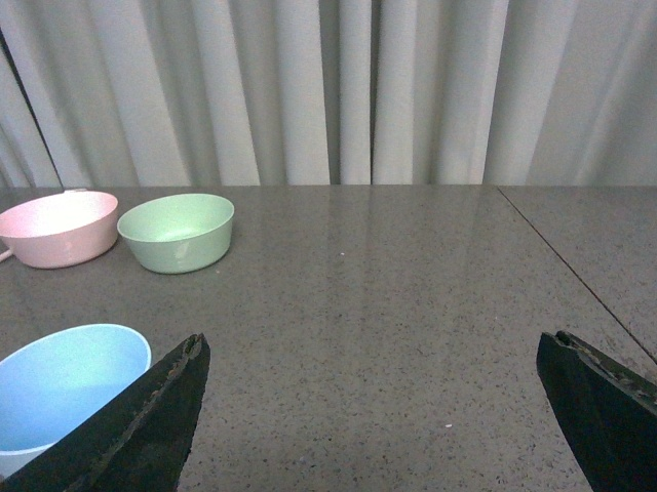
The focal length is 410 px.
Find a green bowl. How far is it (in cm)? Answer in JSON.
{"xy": [162, 233], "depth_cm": 47.6}
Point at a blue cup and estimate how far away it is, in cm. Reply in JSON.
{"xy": [63, 376], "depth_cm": 22.3}
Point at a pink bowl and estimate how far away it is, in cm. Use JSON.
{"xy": [63, 215], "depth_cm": 48.3}
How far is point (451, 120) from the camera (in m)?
0.596
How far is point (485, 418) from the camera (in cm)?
26.1
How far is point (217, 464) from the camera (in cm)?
23.7
